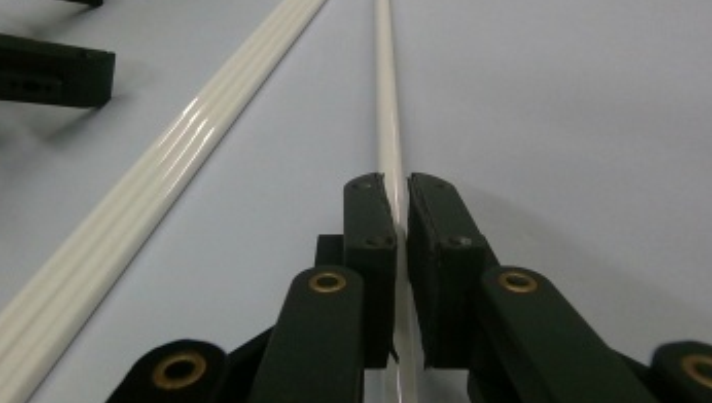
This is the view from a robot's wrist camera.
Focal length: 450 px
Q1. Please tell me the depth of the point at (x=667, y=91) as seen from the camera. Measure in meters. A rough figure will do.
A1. Approx. 0.12 m

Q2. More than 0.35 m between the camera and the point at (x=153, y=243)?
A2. No

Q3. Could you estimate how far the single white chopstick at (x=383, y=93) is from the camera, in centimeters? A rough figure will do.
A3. Approx. 15 cm

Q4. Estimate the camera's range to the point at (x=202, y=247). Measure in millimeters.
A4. Approx. 136 mm

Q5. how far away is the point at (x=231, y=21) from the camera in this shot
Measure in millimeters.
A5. Approx. 190 mm

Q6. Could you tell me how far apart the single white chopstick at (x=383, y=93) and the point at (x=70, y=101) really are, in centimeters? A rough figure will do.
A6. Approx. 12 cm

